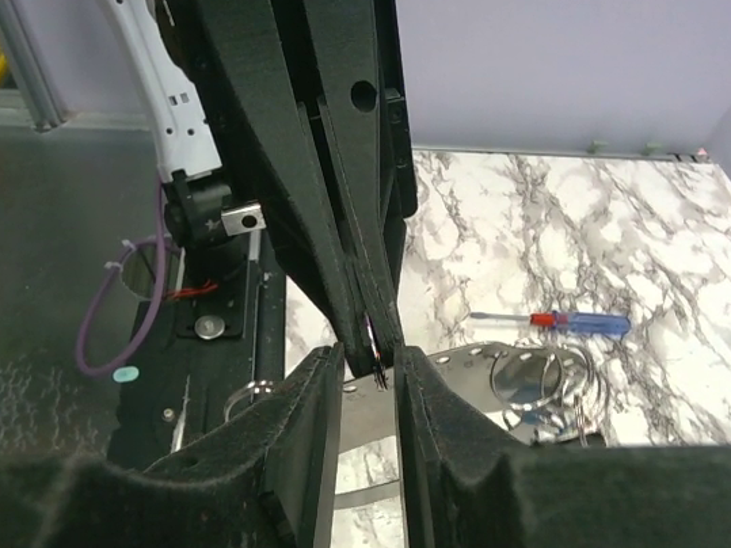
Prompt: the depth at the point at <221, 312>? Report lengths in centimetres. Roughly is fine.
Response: About 58 cm

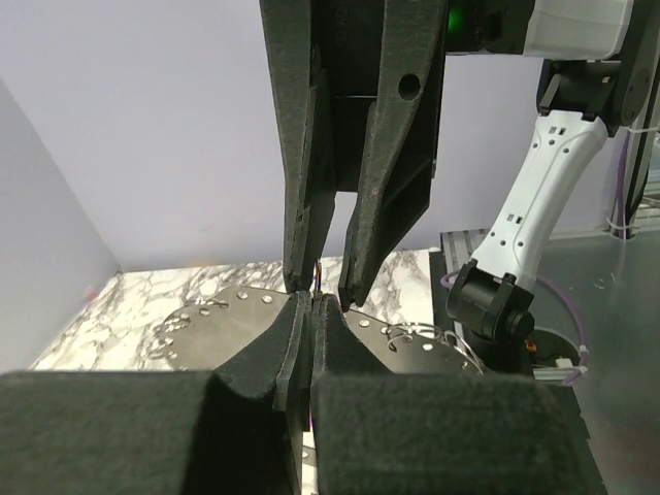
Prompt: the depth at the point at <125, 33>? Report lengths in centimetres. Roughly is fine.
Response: About 65 cm

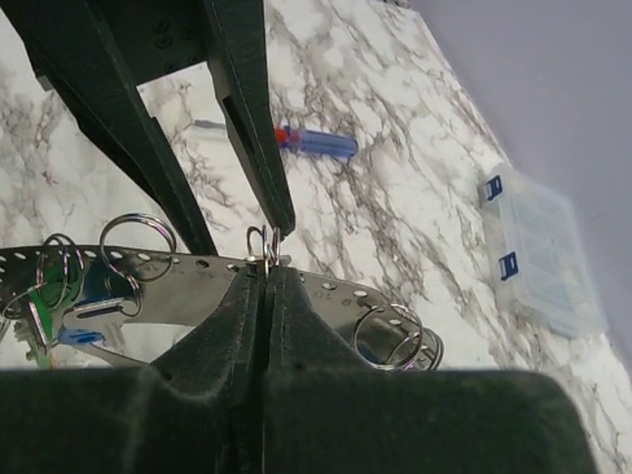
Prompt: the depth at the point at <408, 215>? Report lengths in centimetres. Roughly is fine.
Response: About 58 cm

